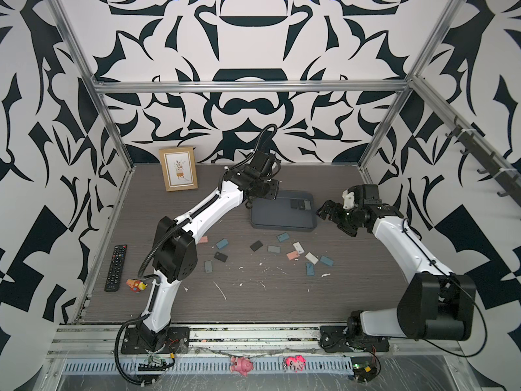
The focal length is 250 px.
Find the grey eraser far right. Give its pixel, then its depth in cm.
(323, 259), 91.8 cm
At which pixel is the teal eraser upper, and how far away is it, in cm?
(282, 237), 97.6 cm
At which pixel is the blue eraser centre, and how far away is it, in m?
(310, 269), 0.894 m
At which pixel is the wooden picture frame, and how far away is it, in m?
(179, 169), 1.080 m
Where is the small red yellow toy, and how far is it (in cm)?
(136, 285), 82.6 cm
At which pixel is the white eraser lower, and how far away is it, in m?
(312, 258), 0.922 m
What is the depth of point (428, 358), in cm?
72.6
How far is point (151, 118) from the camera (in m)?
1.075
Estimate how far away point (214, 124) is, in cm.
110.1
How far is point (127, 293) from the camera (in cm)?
84.8
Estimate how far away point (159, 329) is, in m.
0.637
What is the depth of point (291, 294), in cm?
85.1
